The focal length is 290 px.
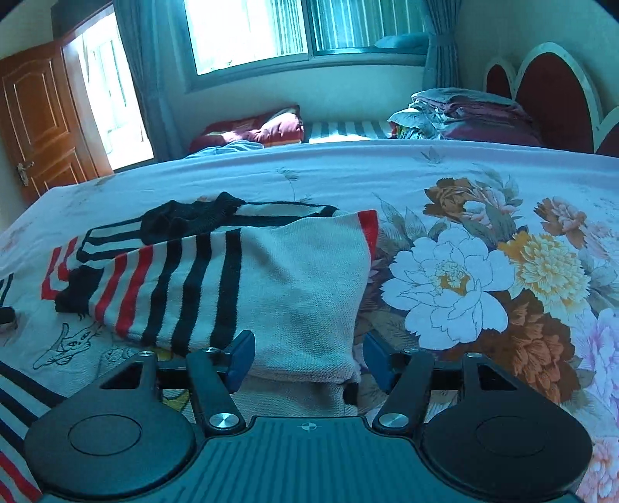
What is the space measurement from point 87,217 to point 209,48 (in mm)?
1830

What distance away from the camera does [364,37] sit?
4.799ft

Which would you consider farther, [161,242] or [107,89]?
[107,89]

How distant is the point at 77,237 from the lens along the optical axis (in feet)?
1.24

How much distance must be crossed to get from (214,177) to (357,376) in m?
0.41

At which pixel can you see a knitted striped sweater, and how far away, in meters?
(294, 278), 0.242 meters

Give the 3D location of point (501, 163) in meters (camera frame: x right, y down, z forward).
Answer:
(0.328, -0.177, 0.391)

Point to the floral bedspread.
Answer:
(483, 201)

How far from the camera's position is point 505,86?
3.684ft

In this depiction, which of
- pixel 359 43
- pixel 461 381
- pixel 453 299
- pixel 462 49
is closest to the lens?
pixel 461 381

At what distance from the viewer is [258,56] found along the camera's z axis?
158.9 centimetres

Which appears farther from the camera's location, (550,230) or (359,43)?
(359,43)

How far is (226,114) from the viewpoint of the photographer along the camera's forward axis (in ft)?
5.61

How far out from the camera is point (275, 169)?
44.8 centimetres

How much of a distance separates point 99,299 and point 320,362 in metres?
0.25

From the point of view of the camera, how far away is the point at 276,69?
152.2 cm

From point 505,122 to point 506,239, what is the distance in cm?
83.3

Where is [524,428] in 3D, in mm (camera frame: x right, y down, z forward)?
(48, 36, 44)

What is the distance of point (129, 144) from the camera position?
2.99 metres
